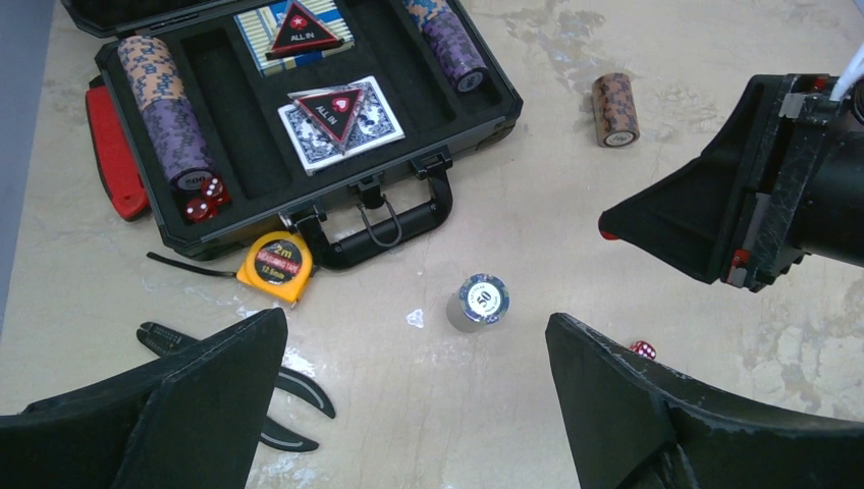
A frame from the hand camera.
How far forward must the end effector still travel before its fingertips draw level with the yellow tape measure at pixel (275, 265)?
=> 6.2 in
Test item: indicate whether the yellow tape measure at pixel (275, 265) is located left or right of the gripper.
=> left
